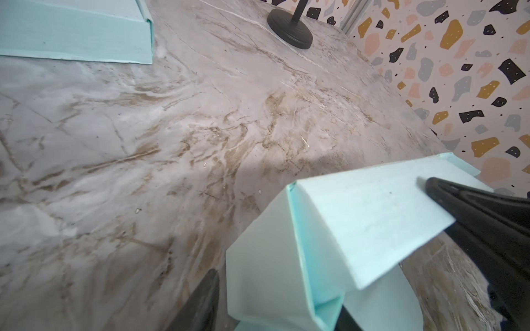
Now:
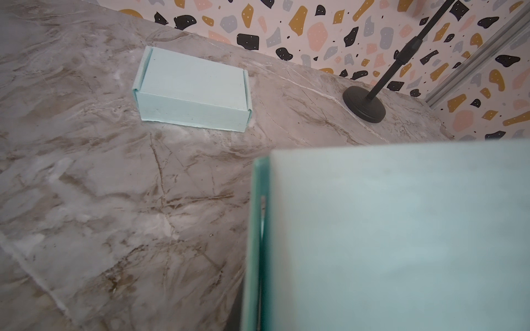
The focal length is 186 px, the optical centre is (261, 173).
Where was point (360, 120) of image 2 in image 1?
[291, 47]
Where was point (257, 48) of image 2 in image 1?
out of view
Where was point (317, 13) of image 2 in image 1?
out of view
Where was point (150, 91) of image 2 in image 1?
out of view
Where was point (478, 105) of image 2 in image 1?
[381, 26]
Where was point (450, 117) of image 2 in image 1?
[362, 43]
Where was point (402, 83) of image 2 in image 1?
[319, 10]
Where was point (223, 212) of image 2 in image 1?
[149, 174]
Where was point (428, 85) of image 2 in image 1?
[341, 11]
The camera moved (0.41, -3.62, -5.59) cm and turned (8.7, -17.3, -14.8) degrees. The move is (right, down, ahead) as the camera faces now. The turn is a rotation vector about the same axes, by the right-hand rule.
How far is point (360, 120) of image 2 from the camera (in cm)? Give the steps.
Same point in image 1: (291, 47)
Lens distortion: small, but non-square pixels can throw off triangulation
Estimated depth ≈ 43.9 cm
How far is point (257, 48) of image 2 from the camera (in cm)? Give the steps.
Same point in image 1: out of view, so can't triangulate
Estimated depth ≈ 48.3 cm
